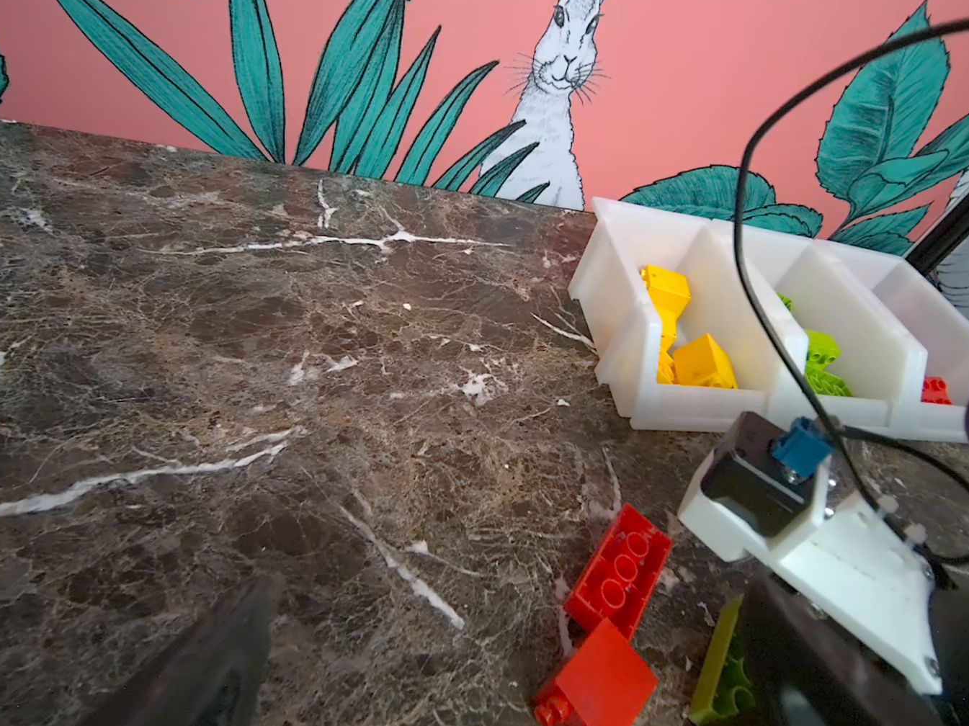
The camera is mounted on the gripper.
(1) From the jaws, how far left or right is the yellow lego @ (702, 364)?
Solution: right by 0.152 m
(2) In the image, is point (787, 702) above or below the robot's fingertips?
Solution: below
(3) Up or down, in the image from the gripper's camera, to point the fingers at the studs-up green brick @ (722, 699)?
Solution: down
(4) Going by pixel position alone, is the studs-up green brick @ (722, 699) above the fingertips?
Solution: no
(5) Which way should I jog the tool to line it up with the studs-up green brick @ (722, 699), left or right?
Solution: right
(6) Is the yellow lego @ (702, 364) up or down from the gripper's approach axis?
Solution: down
